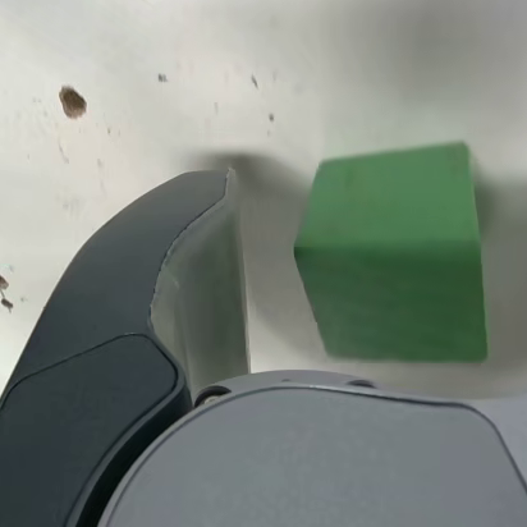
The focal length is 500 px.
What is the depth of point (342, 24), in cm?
12.0
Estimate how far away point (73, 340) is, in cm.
7.6
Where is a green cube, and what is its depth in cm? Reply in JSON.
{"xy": [386, 246], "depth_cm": 10.8}
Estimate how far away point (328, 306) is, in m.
0.123
